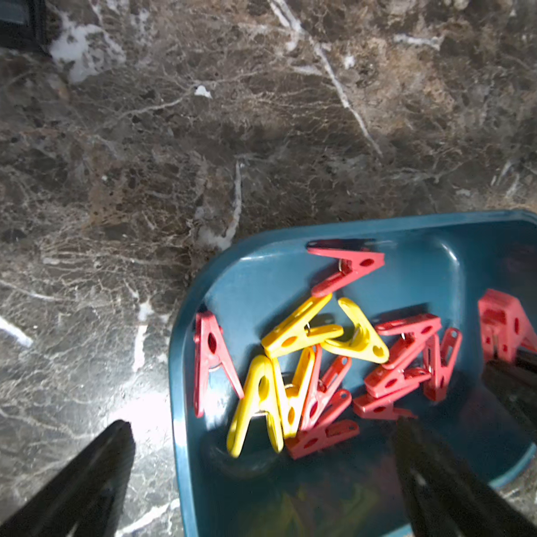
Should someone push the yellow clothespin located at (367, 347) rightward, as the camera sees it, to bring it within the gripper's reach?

no

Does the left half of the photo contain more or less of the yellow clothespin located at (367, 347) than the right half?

less

